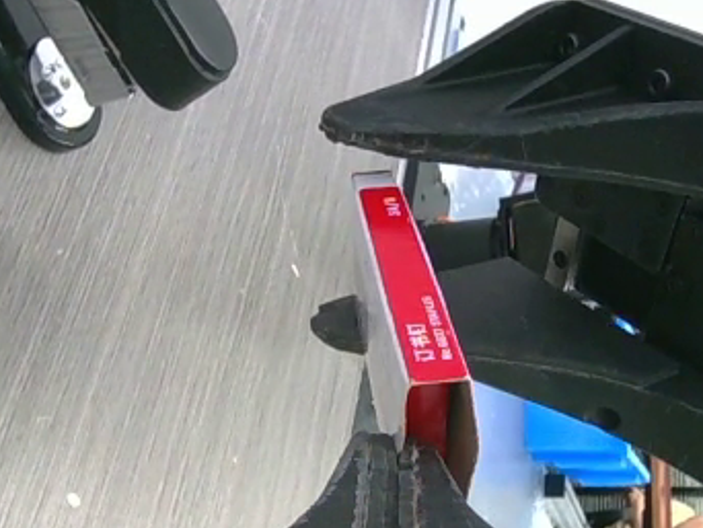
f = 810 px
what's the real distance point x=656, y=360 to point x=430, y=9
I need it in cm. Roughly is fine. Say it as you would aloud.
Fifty-four centimetres
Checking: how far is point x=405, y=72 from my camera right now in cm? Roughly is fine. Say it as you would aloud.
Sixty-two centimetres
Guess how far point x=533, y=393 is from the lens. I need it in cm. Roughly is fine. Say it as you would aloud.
Twenty-one centimetres
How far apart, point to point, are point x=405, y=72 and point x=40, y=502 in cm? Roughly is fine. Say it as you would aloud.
Forty-five centimetres
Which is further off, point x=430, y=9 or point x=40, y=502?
Point x=430, y=9
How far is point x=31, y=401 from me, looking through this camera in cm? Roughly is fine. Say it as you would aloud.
Twenty-six centimetres
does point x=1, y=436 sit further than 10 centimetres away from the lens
Yep
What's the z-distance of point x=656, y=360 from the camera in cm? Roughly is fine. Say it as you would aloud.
Twenty-one centimetres
